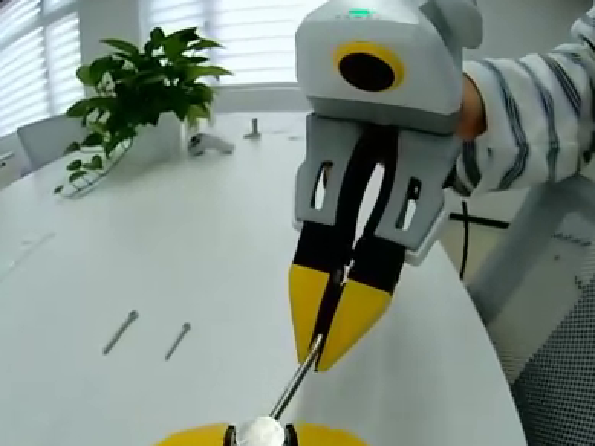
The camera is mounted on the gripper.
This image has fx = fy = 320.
> Estimate how far from the lens point (20,306) is. Answer in cm. Tell me briefly.
It's roughly 24.7 cm from the lens.
> Point (195,284): how much farther than point (484,101)? Answer in cm. Tell me briefly.
Roughly 12.1 cm.
> Say the depth of point (191,165). Answer in cm. Tell me briefly.
Somewhere near 71.2 cm.
